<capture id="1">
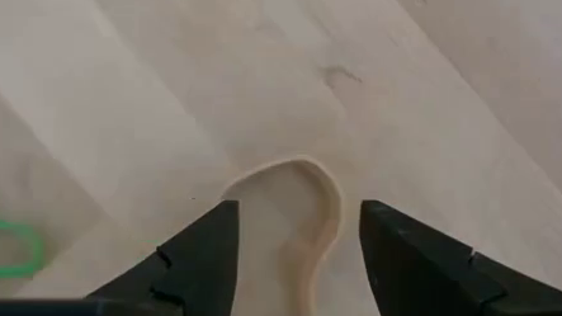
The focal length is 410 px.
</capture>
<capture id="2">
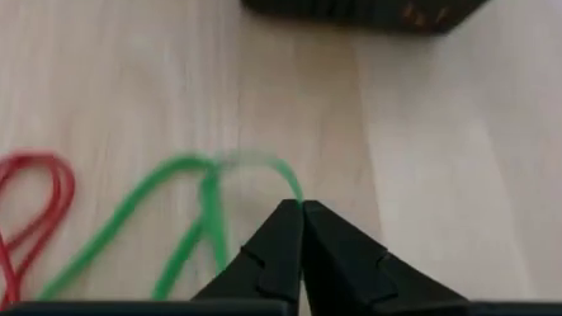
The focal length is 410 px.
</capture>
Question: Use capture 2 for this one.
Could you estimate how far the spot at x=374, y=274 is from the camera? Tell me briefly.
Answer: 6.8 cm from the camera.

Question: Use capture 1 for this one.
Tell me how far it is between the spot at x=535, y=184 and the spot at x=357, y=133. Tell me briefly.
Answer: Best guess: 7.9 cm.

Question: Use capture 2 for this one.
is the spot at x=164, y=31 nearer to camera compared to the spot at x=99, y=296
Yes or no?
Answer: no

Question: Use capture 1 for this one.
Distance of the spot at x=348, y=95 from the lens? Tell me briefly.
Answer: 16.3 cm or so.

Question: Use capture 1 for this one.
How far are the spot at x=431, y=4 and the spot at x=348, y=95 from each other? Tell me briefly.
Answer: About 5.5 cm apart.

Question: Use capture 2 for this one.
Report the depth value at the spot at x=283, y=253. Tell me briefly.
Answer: 7.5 cm from the camera.

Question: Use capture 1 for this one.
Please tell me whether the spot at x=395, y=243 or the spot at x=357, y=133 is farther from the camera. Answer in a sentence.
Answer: The spot at x=357, y=133 sits farther back.

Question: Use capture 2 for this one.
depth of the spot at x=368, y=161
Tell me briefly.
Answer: Looks like 15.3 cm.

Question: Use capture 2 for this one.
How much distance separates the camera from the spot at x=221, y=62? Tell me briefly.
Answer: Close to 16.7 cm.

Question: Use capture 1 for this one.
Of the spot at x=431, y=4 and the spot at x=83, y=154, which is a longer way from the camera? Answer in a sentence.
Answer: The spot at x=431, y=4 sits farther back.

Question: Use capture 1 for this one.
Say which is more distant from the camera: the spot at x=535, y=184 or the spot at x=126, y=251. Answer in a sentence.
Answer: That would be the spot at x=535, y=184.

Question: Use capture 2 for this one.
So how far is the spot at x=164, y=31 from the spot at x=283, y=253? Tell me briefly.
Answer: 13.0 cm

